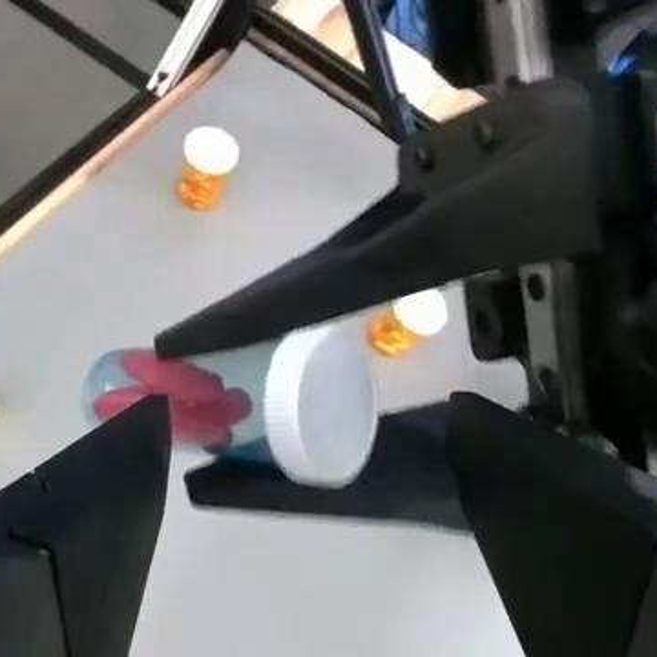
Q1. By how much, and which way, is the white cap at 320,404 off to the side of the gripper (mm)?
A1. left by 1 mm

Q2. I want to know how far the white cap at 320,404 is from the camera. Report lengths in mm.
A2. 98 mm

